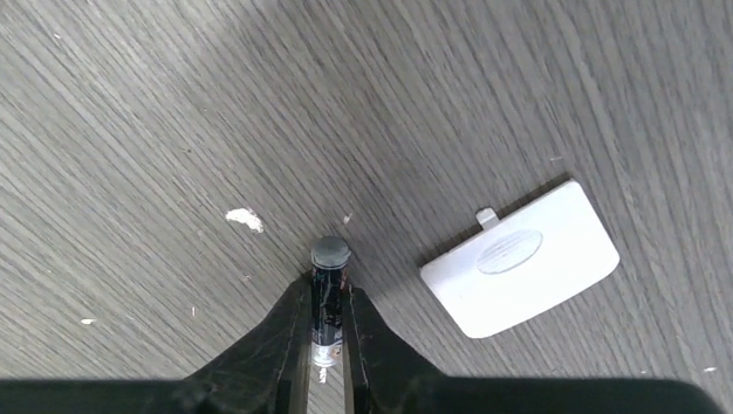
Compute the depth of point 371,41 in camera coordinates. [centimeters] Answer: Approx. 11.5 centimeters.
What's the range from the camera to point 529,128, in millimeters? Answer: Approx. 130 millimeters.
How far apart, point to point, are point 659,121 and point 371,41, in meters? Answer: Approx. 0.076 meters.
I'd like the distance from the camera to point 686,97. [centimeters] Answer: Approx. 12.9 centimeters.
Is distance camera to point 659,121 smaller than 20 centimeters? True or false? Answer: True.
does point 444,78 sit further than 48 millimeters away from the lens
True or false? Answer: True.
